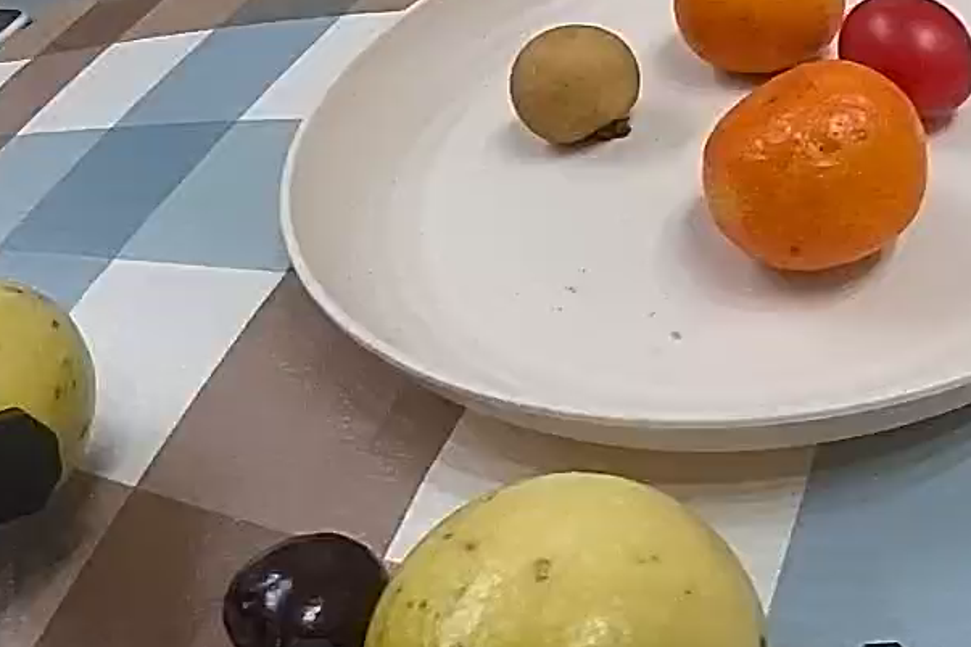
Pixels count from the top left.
1. For an arm entering from the right edge of the camera's view, which of the red fruit at pixel (x=909, y=37) or the small tan fruit at pixel (x=577, y=81) is first in line?
the red fruit
2. Would pushing the small tan fruit at pixel (x=577, y=81) away from the red fruit at pixel (x=909, y=37) send it rightward in this image?
no
